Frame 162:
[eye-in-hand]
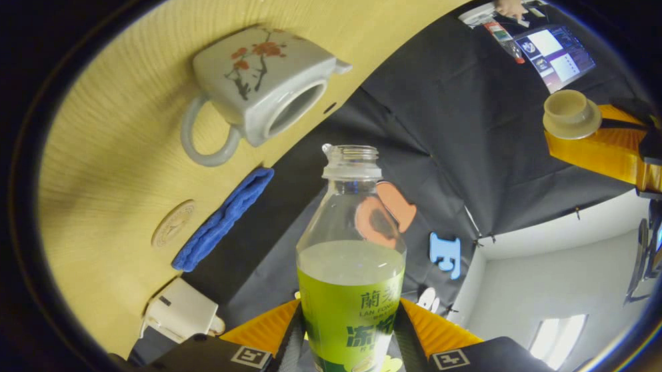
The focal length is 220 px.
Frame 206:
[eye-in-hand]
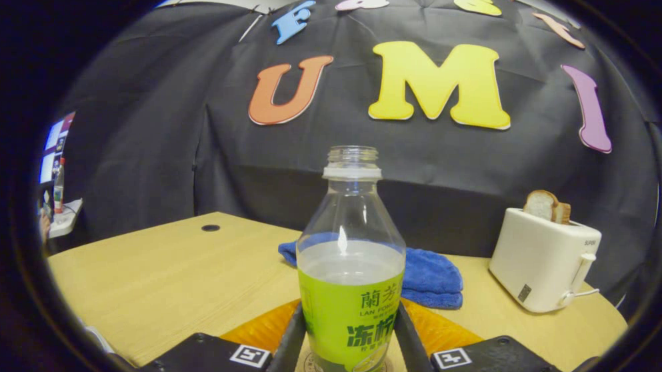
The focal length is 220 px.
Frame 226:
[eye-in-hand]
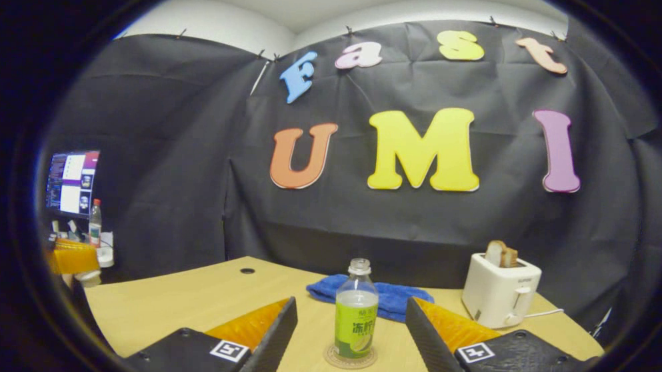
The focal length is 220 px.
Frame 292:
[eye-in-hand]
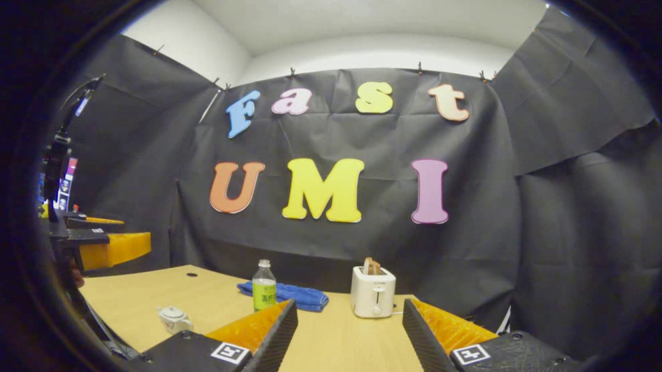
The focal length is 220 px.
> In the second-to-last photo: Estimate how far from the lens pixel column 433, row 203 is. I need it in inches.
23.0 inches
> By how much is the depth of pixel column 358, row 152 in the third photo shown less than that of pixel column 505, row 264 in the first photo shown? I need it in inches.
46.9 inches
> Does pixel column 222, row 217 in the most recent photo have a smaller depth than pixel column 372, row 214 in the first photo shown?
nope
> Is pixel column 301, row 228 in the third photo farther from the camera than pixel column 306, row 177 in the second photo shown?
yep
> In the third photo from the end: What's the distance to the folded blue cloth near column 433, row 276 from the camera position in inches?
11.3 inches
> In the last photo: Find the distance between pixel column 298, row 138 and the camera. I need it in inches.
42.9 inches
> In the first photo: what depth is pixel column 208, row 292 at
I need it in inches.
20.6 inches
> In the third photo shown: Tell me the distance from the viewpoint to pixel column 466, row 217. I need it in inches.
20.5 inches
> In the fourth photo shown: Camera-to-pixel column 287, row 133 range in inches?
44.1 inches
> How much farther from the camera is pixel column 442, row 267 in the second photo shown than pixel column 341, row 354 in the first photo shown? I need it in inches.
8.8 inches
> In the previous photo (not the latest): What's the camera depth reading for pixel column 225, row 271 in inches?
26.5 inches
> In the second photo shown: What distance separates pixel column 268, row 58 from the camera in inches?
30.1 inches
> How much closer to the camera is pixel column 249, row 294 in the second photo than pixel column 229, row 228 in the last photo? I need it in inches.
28.9 inches
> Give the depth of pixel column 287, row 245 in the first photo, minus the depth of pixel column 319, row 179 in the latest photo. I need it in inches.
-11.2 inches
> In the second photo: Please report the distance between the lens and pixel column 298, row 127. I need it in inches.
25.1 inches
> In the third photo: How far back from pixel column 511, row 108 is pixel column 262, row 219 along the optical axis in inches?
18.4 inches
